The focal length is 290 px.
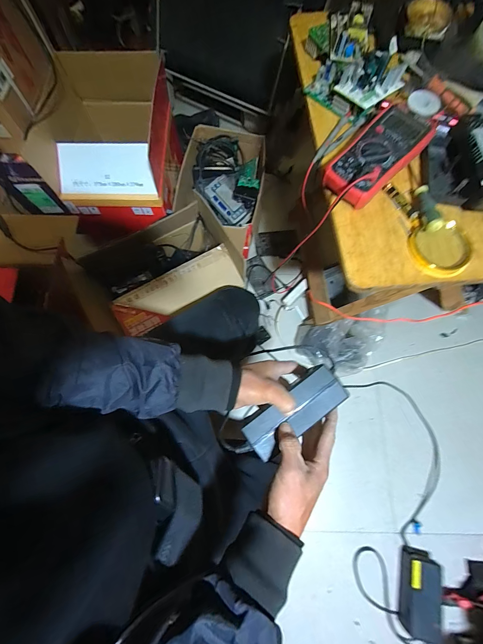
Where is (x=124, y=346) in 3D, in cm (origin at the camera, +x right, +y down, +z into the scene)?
(-14.3, 3.0, 35.5)

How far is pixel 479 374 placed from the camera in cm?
93.4

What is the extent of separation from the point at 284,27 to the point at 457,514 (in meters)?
1.42

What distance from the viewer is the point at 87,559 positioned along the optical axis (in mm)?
215

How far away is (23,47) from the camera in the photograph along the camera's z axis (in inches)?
27.11

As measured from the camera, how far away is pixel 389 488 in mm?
826

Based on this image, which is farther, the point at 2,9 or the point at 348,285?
the point at 2,9

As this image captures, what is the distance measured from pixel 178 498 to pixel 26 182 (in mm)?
957

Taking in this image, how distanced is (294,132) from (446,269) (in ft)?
2.93

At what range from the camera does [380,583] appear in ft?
2.49

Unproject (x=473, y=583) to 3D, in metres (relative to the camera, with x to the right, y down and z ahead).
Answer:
(0.598, 0.673, 0.747)

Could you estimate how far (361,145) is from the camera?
460 millimetres

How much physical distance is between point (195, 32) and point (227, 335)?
3.380 feet

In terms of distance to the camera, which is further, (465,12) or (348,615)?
(348,615)

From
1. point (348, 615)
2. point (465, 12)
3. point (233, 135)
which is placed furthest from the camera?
point (233, 135)

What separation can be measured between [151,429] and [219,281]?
386 mm

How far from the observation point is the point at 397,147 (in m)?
0.46

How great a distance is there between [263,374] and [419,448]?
2.393 ft

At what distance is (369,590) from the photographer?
0.76 metres

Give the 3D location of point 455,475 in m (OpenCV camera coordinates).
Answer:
(0.619, 0.444, 0.837)

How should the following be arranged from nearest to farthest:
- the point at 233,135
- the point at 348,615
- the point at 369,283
1. the point at 369,283
2. the point at 348,615
3. the point at 233,135

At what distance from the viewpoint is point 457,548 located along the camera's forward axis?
0.79 m
